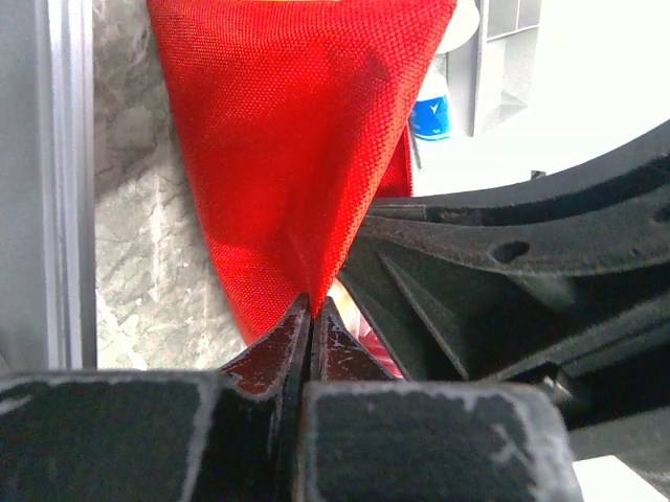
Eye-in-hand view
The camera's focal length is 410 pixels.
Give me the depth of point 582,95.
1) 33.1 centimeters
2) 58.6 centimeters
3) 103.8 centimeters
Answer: 2
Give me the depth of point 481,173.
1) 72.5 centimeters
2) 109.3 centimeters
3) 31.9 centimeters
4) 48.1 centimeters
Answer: 4
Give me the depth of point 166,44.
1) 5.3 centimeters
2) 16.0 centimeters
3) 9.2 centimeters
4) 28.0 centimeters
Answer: 2
